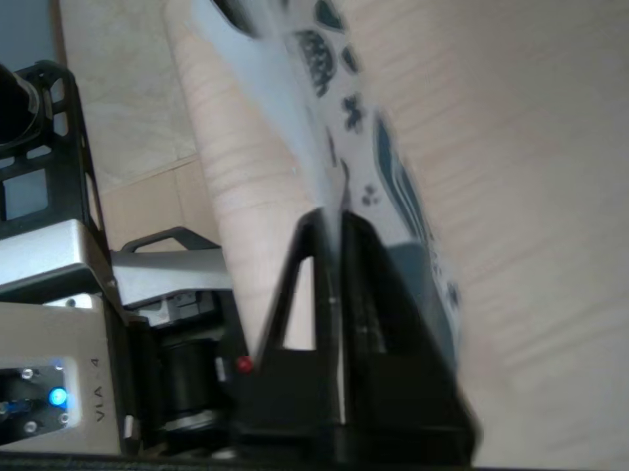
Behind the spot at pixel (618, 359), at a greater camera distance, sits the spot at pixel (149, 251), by 69 cm.
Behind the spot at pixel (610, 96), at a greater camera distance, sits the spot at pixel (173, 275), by 60 cm.
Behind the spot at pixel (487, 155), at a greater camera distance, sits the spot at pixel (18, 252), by 22 cm.
